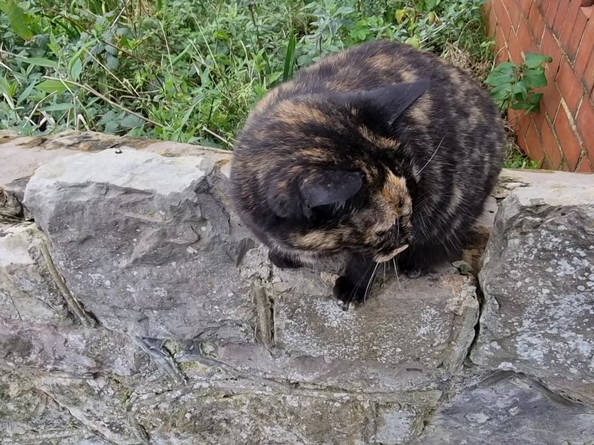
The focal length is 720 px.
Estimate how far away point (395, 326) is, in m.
0.776
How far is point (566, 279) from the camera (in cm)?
69.2
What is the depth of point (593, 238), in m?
0.663
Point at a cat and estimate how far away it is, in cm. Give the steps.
Location: (369, 164)
Edge pixels: (236, 211), (499, 116)
Apparent size = sqrt((499 - 236)**2 + (211 - 116)**2) = 280 px
Actual size ~ 28.9 cm
Distance = focal length * actual size / apparent size = 720 * 28.9 / 280 = 74.3 cm
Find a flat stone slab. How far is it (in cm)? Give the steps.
Location: (145, 244)
Edge pixels: (44, 165), (253, 334)
Apparent size = sqrt((253 - 44)**2 + (334 - 165)**2) = 269 px
Actual size ~ 28.2 cm
Distance = focal length * actual size / apparent size = 720 * 28.2 / 269 = 75.5 cm
